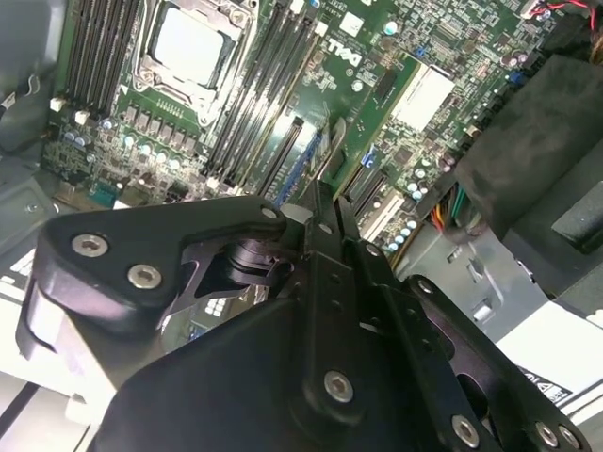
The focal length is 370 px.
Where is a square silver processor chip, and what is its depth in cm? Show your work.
Pixel: (187, 47)
Edge pixels: (158, 35), (218, 60)
Apparent size = √((218 - 158)² + (60 - 35)²) = 65 px
Real size ≈ 4.5 cm
Distance = focal length · real size / apparent size = 370 · 4.5 / 65 = 25.6 cm
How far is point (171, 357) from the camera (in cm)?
6.5
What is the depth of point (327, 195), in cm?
15.8
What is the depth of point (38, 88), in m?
0.283
